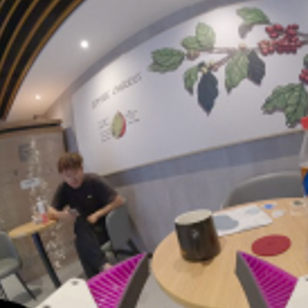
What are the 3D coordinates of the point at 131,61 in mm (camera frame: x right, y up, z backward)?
(-264, 945, -1853)

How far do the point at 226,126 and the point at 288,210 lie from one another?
1.002 meters

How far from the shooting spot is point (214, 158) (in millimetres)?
1501

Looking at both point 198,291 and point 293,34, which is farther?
point 293,34

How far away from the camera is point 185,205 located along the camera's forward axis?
1707 millimetres

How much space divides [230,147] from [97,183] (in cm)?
120.4

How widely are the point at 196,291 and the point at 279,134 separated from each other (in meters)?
1.268

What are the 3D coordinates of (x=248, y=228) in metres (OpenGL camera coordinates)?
(0.250, -0.197, -0.458)

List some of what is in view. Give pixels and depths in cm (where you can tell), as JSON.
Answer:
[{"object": "round wooden table", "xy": [232, 279]}, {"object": "red coaster", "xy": [271, 243], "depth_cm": 33.7}, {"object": "person", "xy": [89, 210], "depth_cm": 167.7}, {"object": "dark cup", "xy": [196, 235], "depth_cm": 36.9}, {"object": "leaf mural", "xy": [243, 61], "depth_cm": 125.0}]

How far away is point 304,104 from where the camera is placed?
1037 mm

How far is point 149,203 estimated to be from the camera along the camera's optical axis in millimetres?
1940

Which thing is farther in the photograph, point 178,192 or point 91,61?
point 91,61

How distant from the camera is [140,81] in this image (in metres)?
1.807

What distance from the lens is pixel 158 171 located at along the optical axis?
1.826 metres

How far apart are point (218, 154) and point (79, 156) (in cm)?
115.2

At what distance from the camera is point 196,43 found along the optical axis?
1.443 m

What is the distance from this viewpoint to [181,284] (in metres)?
0.305

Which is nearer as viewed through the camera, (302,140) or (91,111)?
(302,140)
